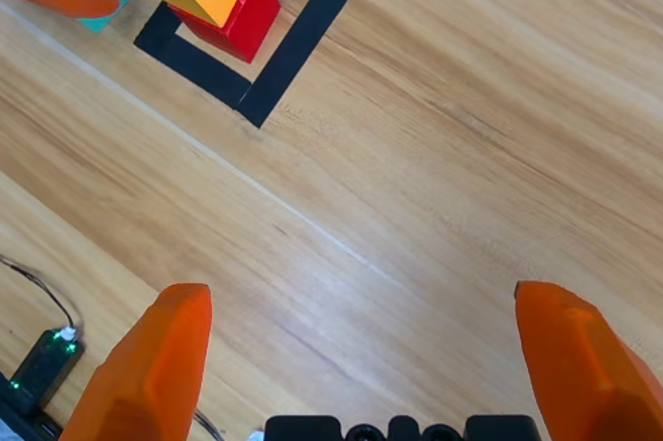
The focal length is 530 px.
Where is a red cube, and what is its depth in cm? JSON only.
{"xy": [245, 30], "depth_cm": 29.5}
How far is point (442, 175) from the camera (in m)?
0.304
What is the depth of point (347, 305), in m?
0.313
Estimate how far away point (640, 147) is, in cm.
28.8
